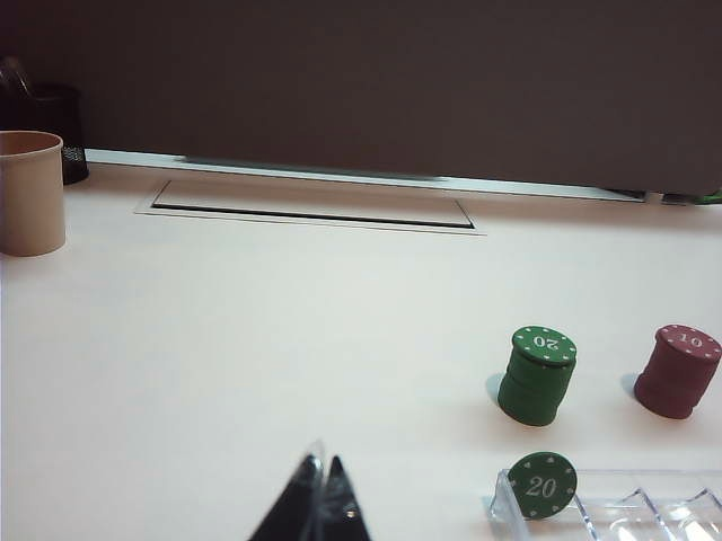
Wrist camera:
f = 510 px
the beige cup at (x=31, y=192) left or right of hand - Left.
hand lateral shift for the box at (x=631, y=513) - Right: 15.2 centimetres.
end effector advance needed to reach the box at (x=631, y=513) - 12.0 centimetres.
fingertips to the beige cup at (x=31, y=192) along approach axis - 33.2 centimetres.
